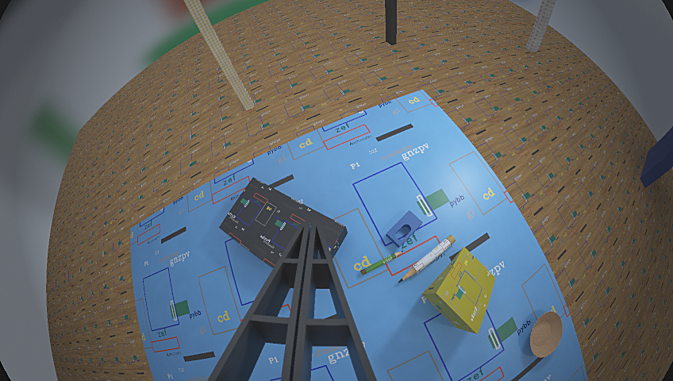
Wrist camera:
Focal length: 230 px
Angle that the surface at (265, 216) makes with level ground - 0 deg
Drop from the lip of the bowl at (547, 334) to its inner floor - 20 millimetres
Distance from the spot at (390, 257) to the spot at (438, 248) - 89 millimetres
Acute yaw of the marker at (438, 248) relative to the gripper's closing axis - 33 deg
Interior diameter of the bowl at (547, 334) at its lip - 93 millimetres
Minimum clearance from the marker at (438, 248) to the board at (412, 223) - 42 millimetres
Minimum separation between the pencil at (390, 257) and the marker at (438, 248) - 32 millimetres
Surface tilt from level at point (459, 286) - 38 deg
